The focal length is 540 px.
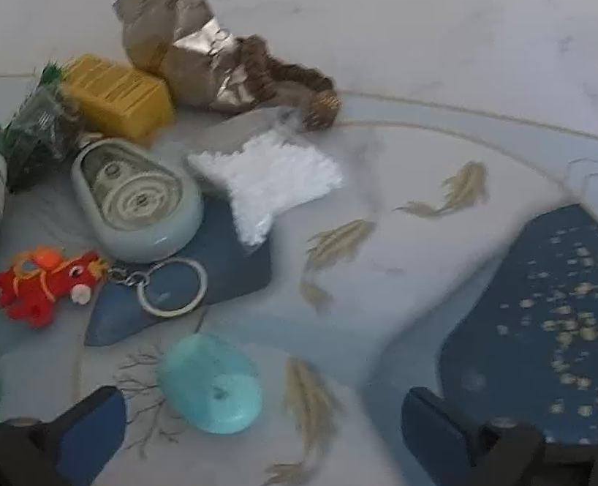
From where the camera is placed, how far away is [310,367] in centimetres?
20.1

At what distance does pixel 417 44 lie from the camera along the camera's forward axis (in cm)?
32.8

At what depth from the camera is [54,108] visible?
246mm

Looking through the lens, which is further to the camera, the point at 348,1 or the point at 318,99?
the point at 348,1

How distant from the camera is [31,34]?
15.04 inches

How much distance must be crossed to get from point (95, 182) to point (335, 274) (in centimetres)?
12.4

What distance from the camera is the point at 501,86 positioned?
0.30 metres

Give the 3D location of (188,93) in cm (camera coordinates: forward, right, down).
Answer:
(27.4, -5.7, -7.9)

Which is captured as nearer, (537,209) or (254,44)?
(537,209)

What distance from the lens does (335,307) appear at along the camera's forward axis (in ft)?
0.71

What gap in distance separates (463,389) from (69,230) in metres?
0.19

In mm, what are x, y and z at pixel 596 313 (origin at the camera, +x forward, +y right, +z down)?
(207, 127, 28)

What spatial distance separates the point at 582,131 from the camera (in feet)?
0.90

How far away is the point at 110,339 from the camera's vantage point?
0.695ft

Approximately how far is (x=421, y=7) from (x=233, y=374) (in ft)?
0.98

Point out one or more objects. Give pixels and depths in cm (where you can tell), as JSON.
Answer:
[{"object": "brown bead string", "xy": [294, 78]}, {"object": "white plastic bag", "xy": [270, 183], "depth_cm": 23.2}, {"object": "light blue oval case", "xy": [213, 385], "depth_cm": 17.6}]

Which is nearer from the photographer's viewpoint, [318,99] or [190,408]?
[190,408]

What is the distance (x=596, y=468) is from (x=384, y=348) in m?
0.13
